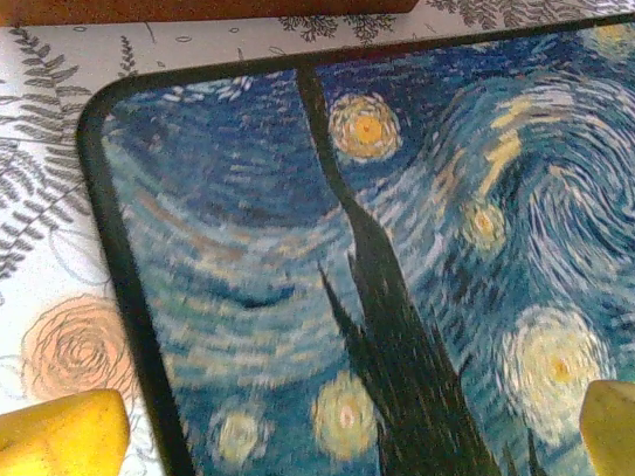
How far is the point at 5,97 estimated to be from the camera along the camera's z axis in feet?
0.55

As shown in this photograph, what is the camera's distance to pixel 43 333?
6.16 inches

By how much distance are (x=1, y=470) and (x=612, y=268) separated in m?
0.13

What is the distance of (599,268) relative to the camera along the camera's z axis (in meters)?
0.11

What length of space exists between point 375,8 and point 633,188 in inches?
5.67

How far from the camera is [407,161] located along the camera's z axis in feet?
0.35

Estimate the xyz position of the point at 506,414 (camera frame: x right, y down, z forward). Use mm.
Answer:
(43, 40, 100)

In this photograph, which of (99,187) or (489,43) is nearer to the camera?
(99,187)

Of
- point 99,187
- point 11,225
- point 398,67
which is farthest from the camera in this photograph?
point 11,225

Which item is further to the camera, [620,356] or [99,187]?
[620,356]

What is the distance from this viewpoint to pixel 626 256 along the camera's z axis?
117mm

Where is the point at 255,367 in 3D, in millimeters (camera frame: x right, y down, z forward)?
(-12, 25, 89)

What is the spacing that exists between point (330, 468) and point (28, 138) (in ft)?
0.51

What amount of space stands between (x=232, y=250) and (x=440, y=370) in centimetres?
5.1

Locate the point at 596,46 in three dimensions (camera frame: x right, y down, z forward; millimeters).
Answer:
(83, -57, 129)

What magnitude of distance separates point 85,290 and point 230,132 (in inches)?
3.91

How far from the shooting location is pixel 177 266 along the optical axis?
89 mm

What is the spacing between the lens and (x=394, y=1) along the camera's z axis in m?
0.21

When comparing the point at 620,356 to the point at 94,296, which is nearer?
the point at 620,356

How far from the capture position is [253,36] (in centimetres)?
19.7

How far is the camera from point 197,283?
0.09m

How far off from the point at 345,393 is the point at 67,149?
0.457 ft

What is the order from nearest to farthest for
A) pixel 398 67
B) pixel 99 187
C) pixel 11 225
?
pixel 99 187 → pixel 398 67 → pixel 11 225
